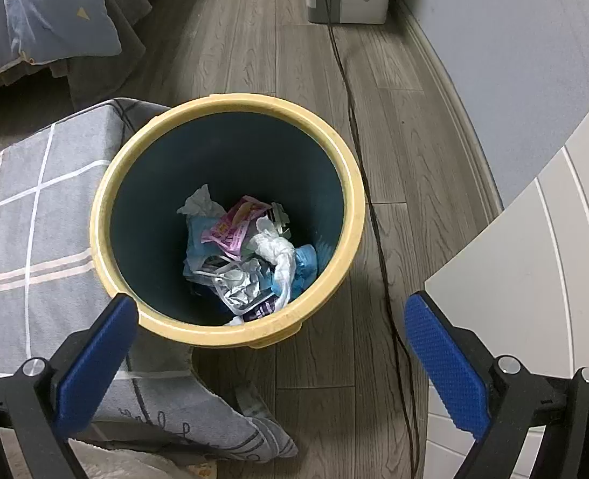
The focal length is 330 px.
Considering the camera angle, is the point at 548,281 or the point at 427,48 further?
the point at 427,48

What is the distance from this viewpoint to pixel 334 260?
0.262m

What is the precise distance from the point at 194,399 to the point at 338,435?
0.243 metres

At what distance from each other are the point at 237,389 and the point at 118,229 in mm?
295

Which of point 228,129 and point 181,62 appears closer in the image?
point 228,129

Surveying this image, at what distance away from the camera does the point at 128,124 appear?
425 mm

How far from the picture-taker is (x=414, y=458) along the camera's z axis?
41.1 centimetres

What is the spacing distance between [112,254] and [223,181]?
0.206m

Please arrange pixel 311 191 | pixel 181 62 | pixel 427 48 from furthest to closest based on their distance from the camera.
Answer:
pixel 181 62 → pixel 427 48 → pixel 311 191

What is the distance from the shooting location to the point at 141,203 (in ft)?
1.145

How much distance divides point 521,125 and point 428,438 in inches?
19.42

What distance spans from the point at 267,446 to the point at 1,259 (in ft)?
1.334

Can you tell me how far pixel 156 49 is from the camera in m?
0.790

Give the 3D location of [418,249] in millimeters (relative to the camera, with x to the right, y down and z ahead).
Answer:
(215, 20, 545)

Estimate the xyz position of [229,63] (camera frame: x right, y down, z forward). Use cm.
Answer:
(-16.0, -44.2, 74.3)

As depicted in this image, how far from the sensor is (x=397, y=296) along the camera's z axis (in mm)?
515

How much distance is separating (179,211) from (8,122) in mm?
867

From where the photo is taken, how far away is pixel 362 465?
1.352 feet

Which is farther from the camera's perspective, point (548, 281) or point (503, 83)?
point (503, 83)

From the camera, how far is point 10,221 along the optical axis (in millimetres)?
321

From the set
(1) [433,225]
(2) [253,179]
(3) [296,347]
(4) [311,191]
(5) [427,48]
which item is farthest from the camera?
(5) [427,48]

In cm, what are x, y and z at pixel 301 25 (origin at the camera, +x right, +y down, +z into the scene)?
(3.0, -61.3, 81.1)

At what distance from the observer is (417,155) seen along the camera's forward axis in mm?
621
